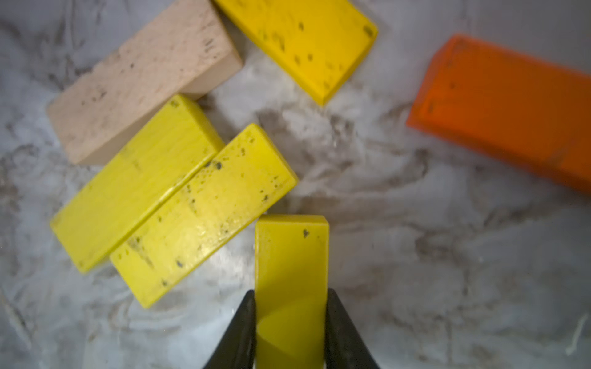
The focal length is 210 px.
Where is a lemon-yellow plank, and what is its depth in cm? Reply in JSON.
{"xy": [292, 237], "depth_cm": 7.7}
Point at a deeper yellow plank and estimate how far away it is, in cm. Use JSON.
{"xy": [177, 142], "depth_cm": 8.6}
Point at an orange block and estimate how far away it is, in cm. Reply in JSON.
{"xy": [503, 103], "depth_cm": 7.1}
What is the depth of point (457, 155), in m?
0.085
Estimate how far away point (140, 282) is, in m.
0.094
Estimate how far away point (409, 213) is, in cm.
8.9
